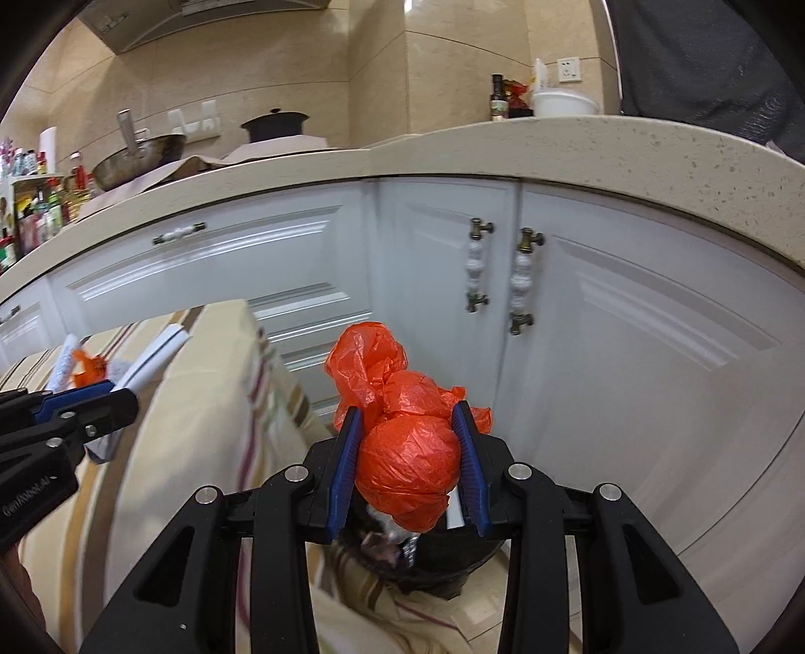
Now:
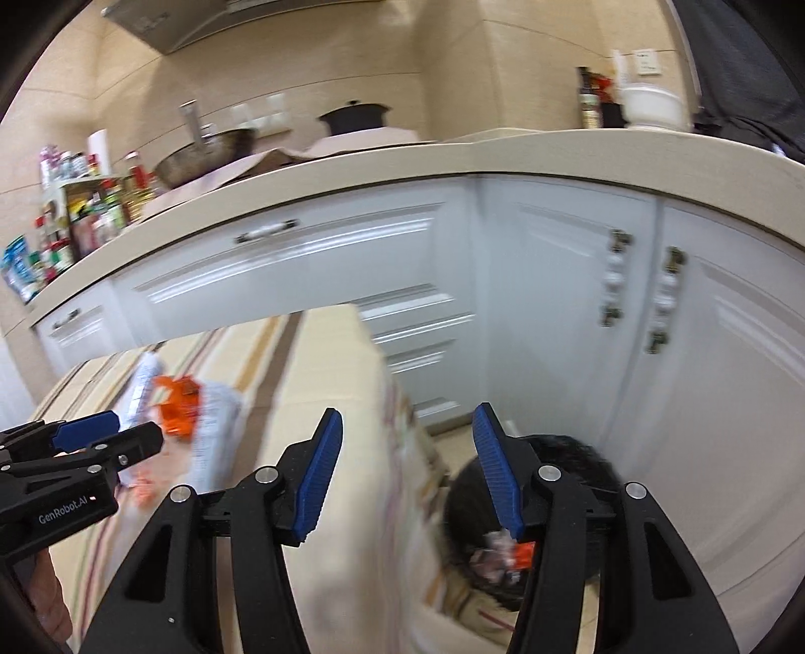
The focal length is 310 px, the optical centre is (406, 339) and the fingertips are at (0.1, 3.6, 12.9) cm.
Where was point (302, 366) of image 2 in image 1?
[189, 348]
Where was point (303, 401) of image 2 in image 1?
[184, 374]
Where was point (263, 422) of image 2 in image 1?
[153, 393]
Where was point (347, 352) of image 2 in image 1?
[228, 335]
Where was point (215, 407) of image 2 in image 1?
[115, 379]
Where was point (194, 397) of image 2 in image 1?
[102, 371]
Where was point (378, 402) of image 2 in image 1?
[245, 377]
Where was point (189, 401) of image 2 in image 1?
[97, 374]
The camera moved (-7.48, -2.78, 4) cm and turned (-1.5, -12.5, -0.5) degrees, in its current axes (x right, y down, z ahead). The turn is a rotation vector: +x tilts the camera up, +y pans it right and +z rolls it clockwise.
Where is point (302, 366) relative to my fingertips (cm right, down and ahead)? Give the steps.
Same point in image 1: (189, 348)
Lens distortion: significant, but it mostly cancels in the depth
With the camera's turn undone = (189, 348) rotated by (1.5, 12.5, 0.5) degrees = (278, 338)
Parallax in y = 338 − 366 = -28 px
Pixels from centre = 338 − 339 = -1 px
Depth = (focal length × move down − pixels from centre × move ahead) ÷ parallax = (310 × (-2.78) − (-1) × 4) ÷ (-28) = (-861.8 − (-4)) ÷ (-28) = -857.8 ÷ (-28) = 30.6 cm
Right of the camera ≈ -10.7 cm
Down from the camera ≈ 2.9 cm
From the fingertips = (right, down, depth) − fingertips = (-10.7, 2.9, 30.6) − (0.1, 3.6, 12.9) = (-10.8, -0.7, 17.7) cm
Is that point where the fingertips would close? no
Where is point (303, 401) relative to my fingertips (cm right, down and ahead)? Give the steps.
Same point in image 1: (184, 374)
Lens distortion: too large to triangulate
Estimated depth ≈ 26.1 cm
Right of the camera ≈ -9.2 cm
Down from the camera ≈ 5.5 cm
From the fingertips = (right, down, depth) − fingertips = (-9.2, 5.5, 26.1) − (0.1, 3.6, 12.9) = (-9.3, 1.9, 13.2) cm
Is that point where the fingertips would close? no
